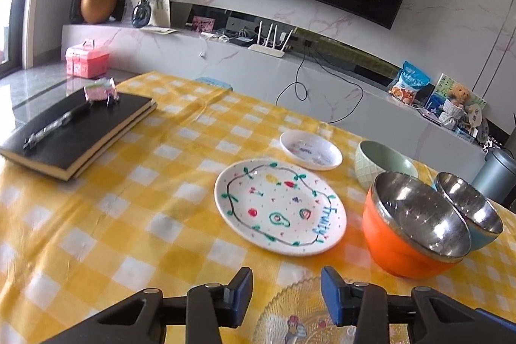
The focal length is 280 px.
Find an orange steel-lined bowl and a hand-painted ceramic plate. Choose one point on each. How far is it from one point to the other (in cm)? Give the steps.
Orange steel-lined bowl: at (393, 251), depth ~ 25.8 cm
Hand-painted ceramic plate: at (278, 205), depth ~ 32.0 cm
Offset in the image plane ~ 12.1 cm
Depth offset = 32.0 - 25.8 = 6.2 cm
Distance = sqrt(offset in the image plane**2 + depth offset**2) = sqrt(12.1**2 + 6.2**2) = 13.6 cm
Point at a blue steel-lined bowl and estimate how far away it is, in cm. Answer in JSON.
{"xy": [483, 218], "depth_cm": 37.0}
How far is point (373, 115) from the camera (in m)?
1.54
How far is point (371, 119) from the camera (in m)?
1.56
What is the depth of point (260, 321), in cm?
21.3
